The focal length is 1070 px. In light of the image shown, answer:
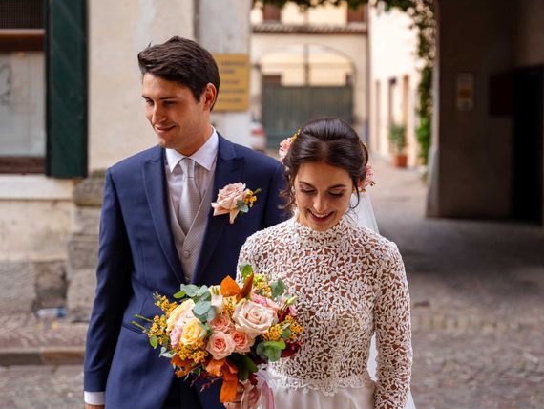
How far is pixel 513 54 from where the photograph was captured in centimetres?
1658

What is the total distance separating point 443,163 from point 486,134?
820 mm

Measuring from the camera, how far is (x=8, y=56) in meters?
9.49

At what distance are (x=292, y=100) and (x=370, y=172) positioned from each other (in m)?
36.0

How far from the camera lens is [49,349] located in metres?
7.85

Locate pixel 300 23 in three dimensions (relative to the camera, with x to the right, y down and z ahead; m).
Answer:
(1.09, -6.98, 41.21)

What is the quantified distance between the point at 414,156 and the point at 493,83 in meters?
11.8

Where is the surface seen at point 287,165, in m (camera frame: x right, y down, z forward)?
(0.04, -0.10, 2.81)

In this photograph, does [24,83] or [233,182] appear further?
[24,83]

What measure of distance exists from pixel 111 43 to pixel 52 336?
2.54 metres

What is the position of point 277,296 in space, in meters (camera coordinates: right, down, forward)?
(0.01, 0.23, 2.64)

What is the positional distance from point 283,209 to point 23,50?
268 inches

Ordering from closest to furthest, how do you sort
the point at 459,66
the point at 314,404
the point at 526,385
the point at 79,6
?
the point at 314,404
the point at 526,385
the point at 79,6
the point at 459,66

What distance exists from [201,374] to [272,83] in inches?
1578

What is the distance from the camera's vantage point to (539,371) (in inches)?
289

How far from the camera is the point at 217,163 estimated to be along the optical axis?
3.15 m

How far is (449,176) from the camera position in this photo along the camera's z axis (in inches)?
674

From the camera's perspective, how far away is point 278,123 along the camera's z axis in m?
38.7

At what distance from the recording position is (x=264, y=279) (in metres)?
2.69

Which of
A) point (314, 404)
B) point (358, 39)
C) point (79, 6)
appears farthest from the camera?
point (358, 39)

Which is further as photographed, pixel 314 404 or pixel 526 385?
pixel 526 385

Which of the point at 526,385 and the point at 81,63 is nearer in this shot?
the point at 526,385

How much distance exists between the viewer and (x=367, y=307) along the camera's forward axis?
9.14 feet
